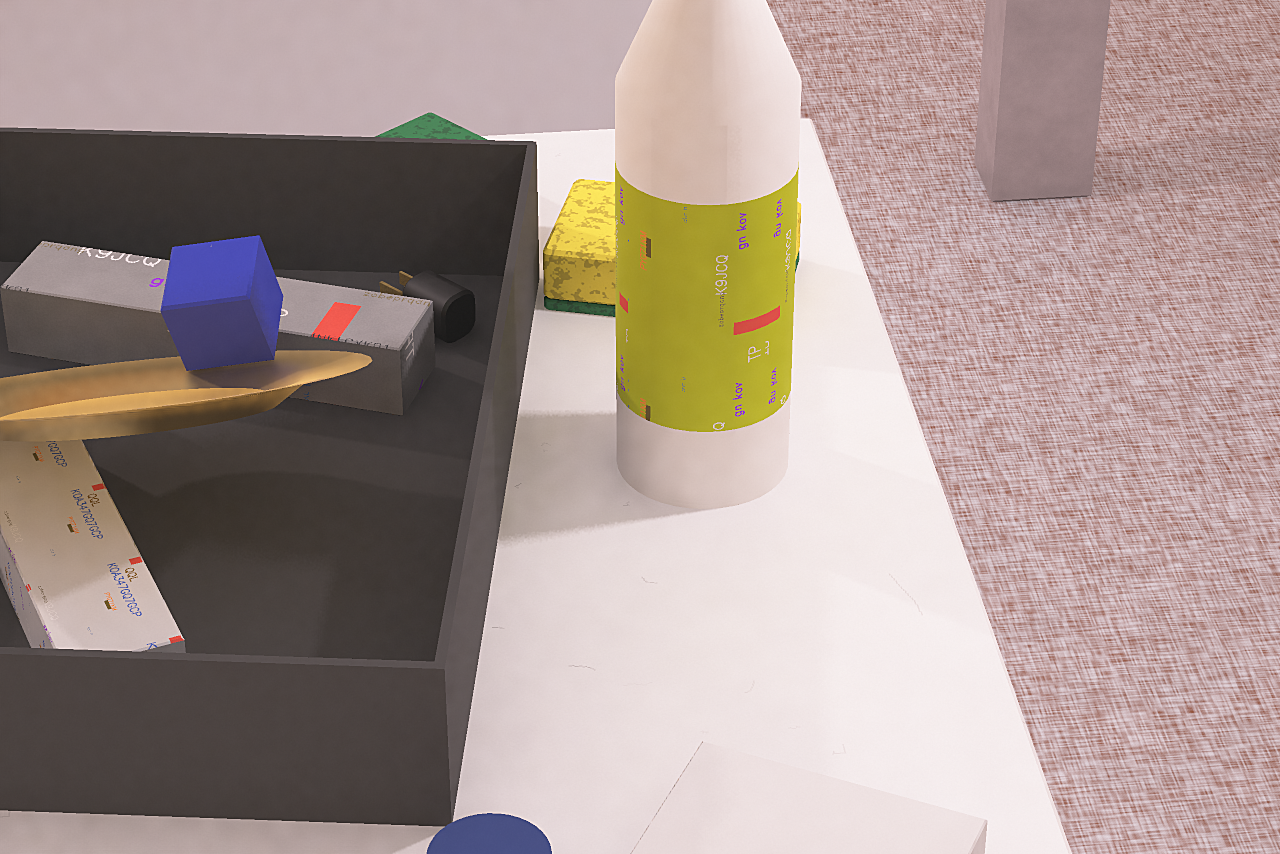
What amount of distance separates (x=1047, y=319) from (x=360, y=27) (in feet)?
3.659

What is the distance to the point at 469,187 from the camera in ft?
4.583

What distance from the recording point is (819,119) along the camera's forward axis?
3072 mm

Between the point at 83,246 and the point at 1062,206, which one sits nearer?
the point at 83,246

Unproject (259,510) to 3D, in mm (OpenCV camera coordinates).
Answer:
(-163, 36, 1259)

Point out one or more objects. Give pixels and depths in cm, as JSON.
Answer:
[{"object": "charger", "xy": [445, 300], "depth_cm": 135.8}, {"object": "plate", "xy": [155, 390], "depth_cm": 125.8}]

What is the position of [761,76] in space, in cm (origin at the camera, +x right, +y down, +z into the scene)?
(4.8, -13.9, 116.6)

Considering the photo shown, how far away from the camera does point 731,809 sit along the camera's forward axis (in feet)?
3.501

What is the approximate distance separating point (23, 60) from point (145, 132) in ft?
1.333

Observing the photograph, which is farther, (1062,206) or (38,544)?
(1062,206)

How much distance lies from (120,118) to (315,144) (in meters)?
0.443

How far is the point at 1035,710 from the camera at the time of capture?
7.423 feet

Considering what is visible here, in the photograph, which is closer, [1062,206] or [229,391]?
[229,391]

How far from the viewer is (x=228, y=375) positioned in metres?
1.258

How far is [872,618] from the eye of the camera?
3.942 ft

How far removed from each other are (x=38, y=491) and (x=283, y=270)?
0.836ft

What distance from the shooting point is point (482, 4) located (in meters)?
1.782

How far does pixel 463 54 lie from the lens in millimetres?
1799
